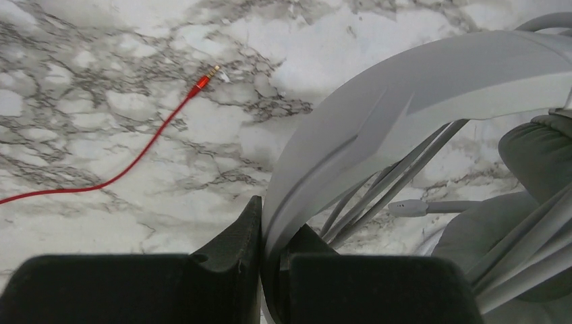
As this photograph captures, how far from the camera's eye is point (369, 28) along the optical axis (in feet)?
0.929

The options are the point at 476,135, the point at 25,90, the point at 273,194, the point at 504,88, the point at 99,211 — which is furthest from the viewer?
the point at 476,135

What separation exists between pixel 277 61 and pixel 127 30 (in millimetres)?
127

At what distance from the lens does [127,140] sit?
256mm

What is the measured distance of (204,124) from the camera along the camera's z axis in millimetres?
268

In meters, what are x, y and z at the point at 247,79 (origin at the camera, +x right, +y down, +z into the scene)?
(-0.038, -0.079, 0.268)

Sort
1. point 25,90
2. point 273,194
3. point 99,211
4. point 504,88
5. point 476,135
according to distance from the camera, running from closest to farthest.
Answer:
point 504,88, point 273,194, point 25,90, point 99,211, point 476,135

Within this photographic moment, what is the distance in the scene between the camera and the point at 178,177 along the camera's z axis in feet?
0.898

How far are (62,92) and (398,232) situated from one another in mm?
364

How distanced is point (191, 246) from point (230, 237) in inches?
8.90

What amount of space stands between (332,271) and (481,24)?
38.0 cm

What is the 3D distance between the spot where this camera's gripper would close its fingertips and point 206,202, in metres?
0.155

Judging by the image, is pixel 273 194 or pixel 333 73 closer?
pixel 273 194

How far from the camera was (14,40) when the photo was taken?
22.3cm

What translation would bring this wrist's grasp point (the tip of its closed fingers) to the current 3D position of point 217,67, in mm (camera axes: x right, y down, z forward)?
(-55, -105, 107)

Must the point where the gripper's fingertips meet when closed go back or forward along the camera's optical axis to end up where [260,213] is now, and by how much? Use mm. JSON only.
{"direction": "back", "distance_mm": 37}

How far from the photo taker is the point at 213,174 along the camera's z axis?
0.920 feet

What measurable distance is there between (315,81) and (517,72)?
22.4 centimetres

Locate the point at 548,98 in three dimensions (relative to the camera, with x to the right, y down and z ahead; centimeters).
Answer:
(6.1, -1.6, 6.8)

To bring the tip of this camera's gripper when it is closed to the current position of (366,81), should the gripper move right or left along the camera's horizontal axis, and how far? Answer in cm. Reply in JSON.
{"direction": "right", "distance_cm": 3.0}

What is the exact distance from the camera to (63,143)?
0.805 ft

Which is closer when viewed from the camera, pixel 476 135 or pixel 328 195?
pixel 328 195

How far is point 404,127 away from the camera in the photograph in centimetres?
7.2

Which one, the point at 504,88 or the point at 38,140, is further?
the point at 38,140

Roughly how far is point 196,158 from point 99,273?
0.824 ft

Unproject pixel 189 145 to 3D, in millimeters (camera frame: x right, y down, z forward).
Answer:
(-91, -18, 269)

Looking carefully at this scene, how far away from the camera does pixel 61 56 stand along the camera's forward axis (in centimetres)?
23.1
